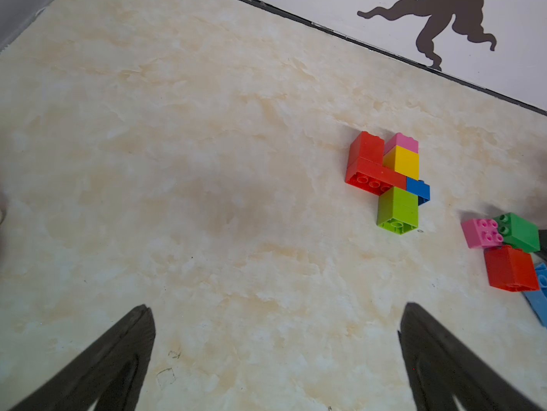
Operator: What lateral offset do the fingertips have to make up to be aligned with the red lego brick at (510, 270)? Tell me briefly.
Robot: 27 cm to the right, roughly.
Operator: How much space is there between your fingertips and the green brick at (397, 202)? Tell me briefly.
Robot: 25 cm in a straight line.
Operator: In gripper-forward terms, how far away is the red lego brick at (510, 270) from the tips? Tell me briefly.
Robot: 15 cm in the pointing direction.
Operator: lateral offset of the pink lego brick at (482, 234) from the end effector's fingertips. Tell me briefly.
Robot: Just about 25 cm to the right.
Operator: How far away along the pointing direction is the pink lego brick at (482, 234) from the gripper fingertips? Tell me briefly.
Robot: 19 cm or so.
